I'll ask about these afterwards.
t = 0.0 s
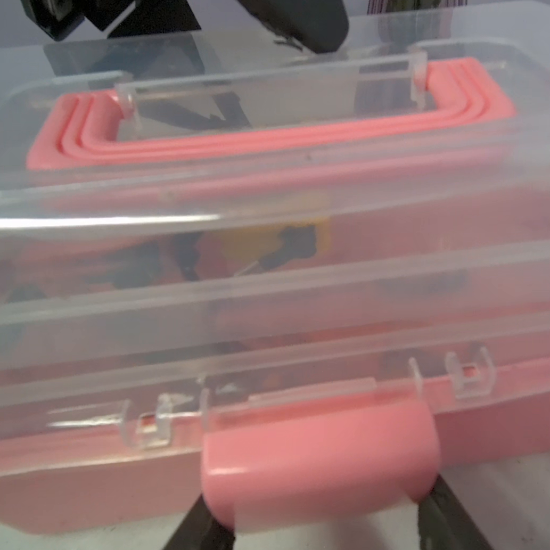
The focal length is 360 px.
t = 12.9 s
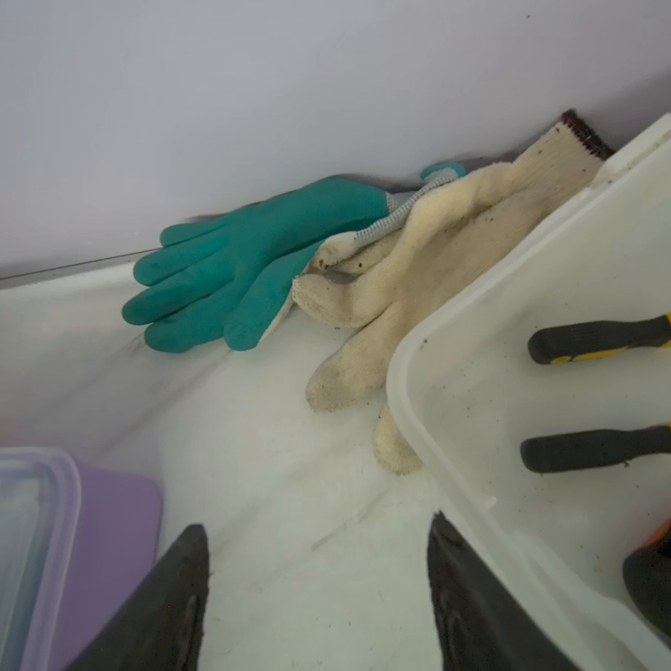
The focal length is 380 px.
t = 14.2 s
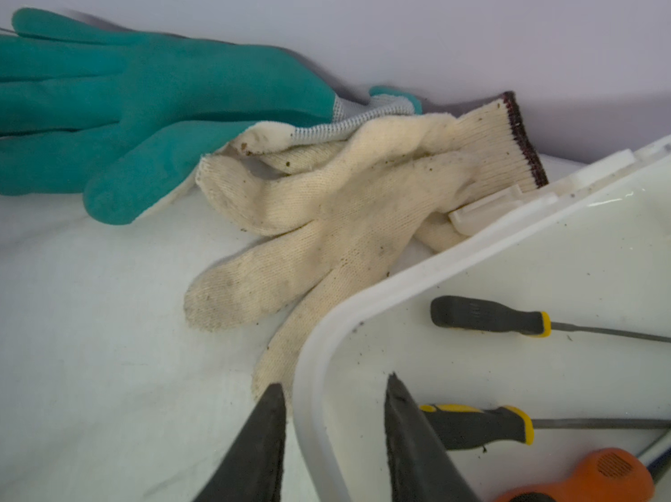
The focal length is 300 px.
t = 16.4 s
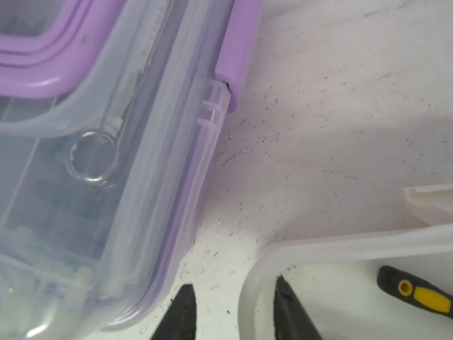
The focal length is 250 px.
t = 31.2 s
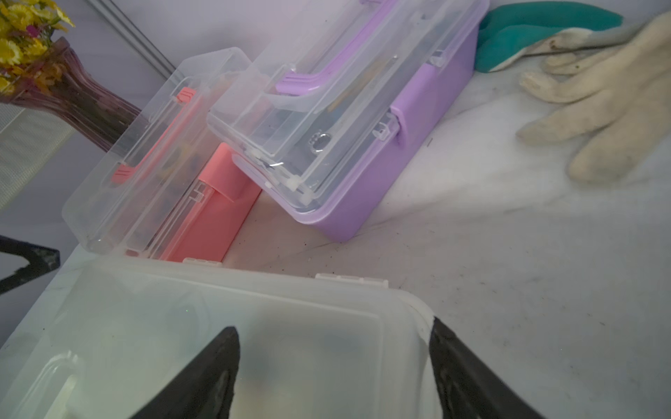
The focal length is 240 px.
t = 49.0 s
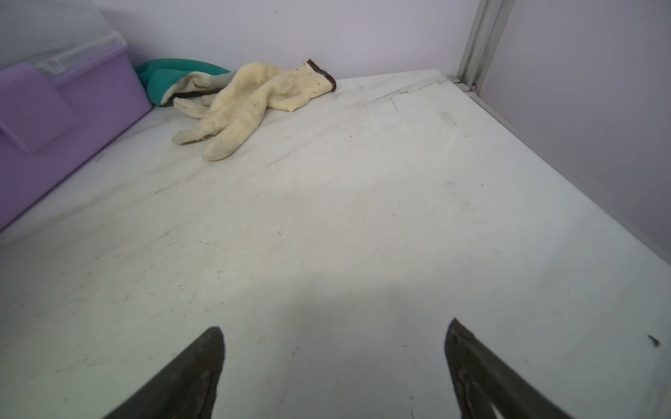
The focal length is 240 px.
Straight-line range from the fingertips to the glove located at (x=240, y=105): 31 centimetres.
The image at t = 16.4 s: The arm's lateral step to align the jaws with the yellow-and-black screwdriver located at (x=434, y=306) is 12 centimetres to the right.
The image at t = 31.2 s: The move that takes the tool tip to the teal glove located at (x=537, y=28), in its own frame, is 20 centimetres to the right, 13 centimetres up and 22 centimetres forward.
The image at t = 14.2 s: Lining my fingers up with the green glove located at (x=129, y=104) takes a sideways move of 10 centimetres to the left.
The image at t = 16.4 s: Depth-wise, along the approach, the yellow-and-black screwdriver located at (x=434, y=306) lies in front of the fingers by 4 centimetres.
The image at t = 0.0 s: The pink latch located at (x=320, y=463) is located 3 centimetres from the end effector's fingertips.
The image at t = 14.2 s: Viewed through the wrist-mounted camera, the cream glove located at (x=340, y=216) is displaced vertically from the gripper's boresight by 2 centimetres up.
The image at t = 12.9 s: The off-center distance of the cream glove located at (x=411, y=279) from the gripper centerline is 6 centimetres to the right.
